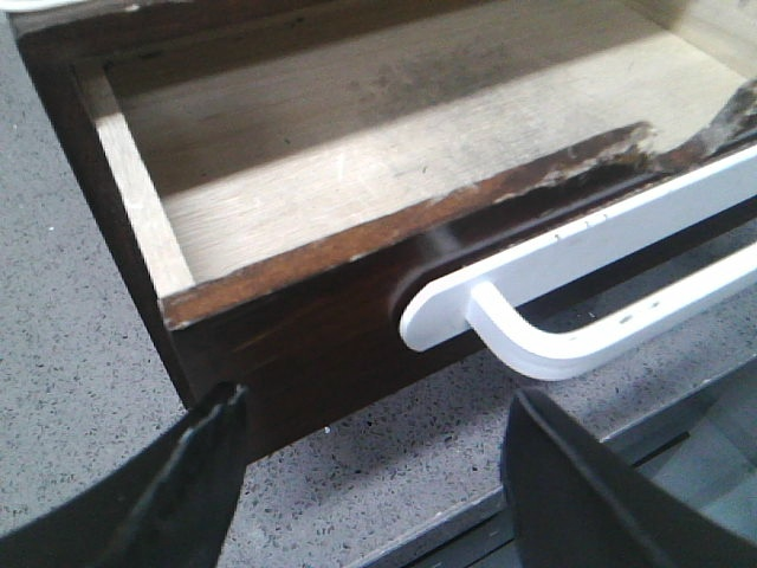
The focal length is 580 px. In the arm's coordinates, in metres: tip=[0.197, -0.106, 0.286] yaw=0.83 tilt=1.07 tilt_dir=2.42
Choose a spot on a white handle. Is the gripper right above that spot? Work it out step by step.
White handle: pixel (537, 354)
Going straight down, the gripper lands at: (376, 529)
Gap right in the picture ≈ 0.040 m
Gap up in the picture ≈ 0.029 m
Picture right, in the arm's axes = (cos(yaw), sin(yaw)) = (cos(0.83), sin(0.83)) = (0.675, 0.738)
Picture up, in the arm's axes = (-sin(yaw), cos(yaw)) = (-0.738, 0.675)
Move = gap right × picture right + gap up × picture up = 0.040 × (0.675, 0.738) + 0.029 × (-0.738, 0.675) = (0.006, 0.049) m
Target = tip + move = (0.197, -0.106) + (0.006, 0.049) = (0.203, -0.057) m
Length of the move = √(0.006² + 0.049²) = 0.049 m
Lined up (within 0.02 m)? 0.049 ≥ 0.02, so no
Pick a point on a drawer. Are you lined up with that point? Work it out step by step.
Drawer: pixel (290, 162)
Going straight down, the gripper lands at: (376, 529)
Gap right in the picture ≈ -0.041 m
Gap up in the picture ≈ 0.156 m
Picture right, in the arm's axes = (cos(yaw), sin(yaw)) = (cos(0.83), sin(0.83)) = (0.675, 0.738)
Picture up, in the arm's axes = (-sin(yaw), cos(yaw)) = (-0.738, 0.675)
Move = gap right × picture right + gap up × picture up = -0.041 × (0.675, 0.738) + 0.156 × (-0.738, 0.675) = (-0.143, 0.075) m
Target = tip + move = (0.197, -0.106) + (-0.143, 0.075) = (0.054, -0.031) m
Length of the move = √((-0.143)² + 0.075²) = 0.161 m
Lined up (within 0.02 m)? 0.161 ≥ 0.02, so no
